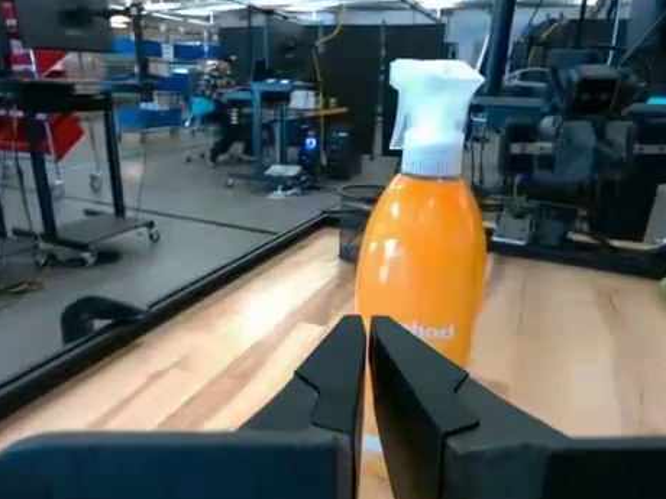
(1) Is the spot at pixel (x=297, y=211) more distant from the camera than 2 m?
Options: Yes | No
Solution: Yes
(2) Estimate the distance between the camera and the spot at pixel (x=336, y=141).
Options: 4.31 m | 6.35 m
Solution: 4.31 m
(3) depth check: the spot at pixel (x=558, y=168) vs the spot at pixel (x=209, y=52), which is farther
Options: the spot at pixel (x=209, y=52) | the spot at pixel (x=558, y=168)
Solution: the spot at pixel (x=209, y=52)
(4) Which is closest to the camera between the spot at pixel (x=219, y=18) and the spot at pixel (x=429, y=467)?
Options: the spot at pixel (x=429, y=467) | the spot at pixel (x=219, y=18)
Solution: the spot at pixel (x=429, y=467)
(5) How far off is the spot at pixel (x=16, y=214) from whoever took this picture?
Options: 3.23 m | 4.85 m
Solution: 3.23 m
